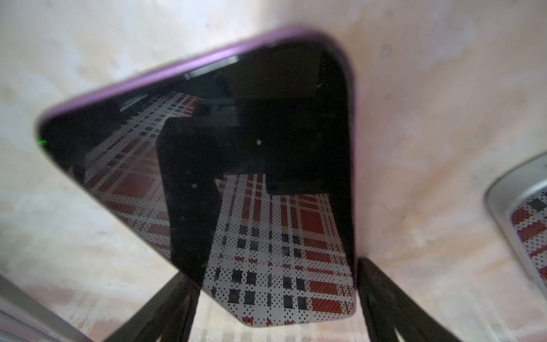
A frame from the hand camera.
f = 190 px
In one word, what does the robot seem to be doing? Grasping
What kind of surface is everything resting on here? It is a pale, cream-coloured surface with a blotchy, marble-like look.
What is the distance between point (182, 295) and the counter at (429, 119), measured point to point? (Unit: cm) No need to be exact. 11
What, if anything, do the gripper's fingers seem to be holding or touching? A dark, glossy flat object with a purplish edge
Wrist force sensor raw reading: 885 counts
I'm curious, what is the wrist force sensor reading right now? 885 counts
